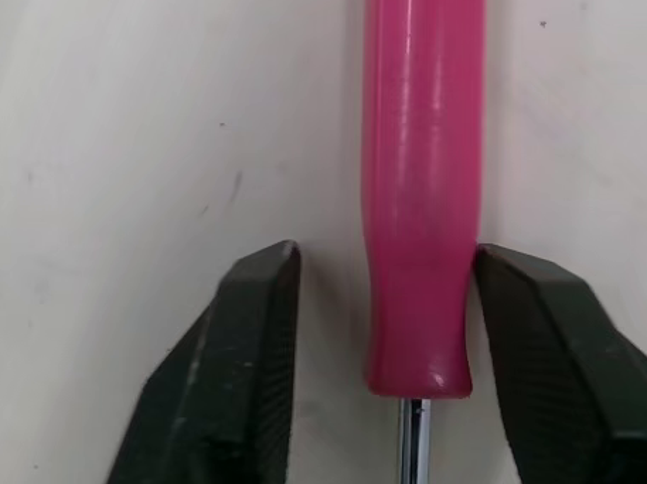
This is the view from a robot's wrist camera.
Question: I'd like the distance from the camera to the spot at pixel (606, 184). Give it in inches.
Answer: around 4.0 inches

Question: How far is it from the spot at pixel (381, 443) over to the pink screwdriver at (419, 145)? Give it in inches.
Answer: around 2.2 inches

Question: Work out how far the spot at pixel (163, 220) is from the spot at pixel (606, 184). Give it in inches.
Answer: around 3.4 inches

Question: Quick sanity check: the pink screwdriver at (419, 145) more than 1.9 inches out from the camera? Reply YES or NO.
Answer: YES

Question: What is the distance between the camera and the spot at pixel (295, 323)? Give it in inches.
Answer: around 4.0 inches

Question: Say how far the spot at pixel (85, 94) is from the spot at pixel (441, 299). Give it in inches.
Answer: around 3.2 inches

